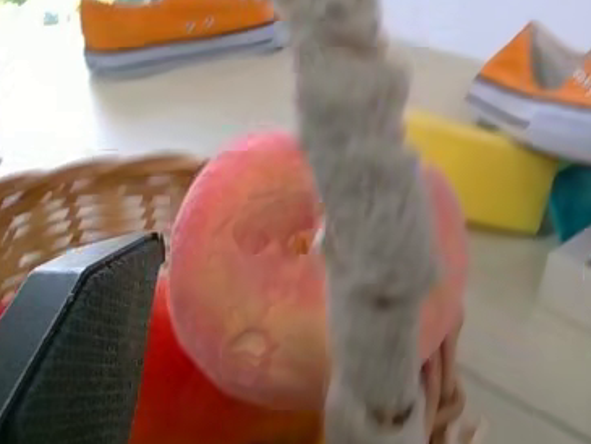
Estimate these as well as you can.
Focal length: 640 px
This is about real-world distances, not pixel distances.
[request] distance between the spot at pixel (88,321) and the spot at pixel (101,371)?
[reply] 0.7 cm.
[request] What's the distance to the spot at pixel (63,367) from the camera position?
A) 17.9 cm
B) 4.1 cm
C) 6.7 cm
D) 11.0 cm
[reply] C
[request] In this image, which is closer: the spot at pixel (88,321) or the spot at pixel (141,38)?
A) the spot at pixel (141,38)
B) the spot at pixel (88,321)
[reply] B
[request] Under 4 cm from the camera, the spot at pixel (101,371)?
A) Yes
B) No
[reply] B
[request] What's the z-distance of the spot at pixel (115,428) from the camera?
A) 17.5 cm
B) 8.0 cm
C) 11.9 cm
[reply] B
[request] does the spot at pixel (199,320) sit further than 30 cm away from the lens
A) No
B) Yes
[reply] A
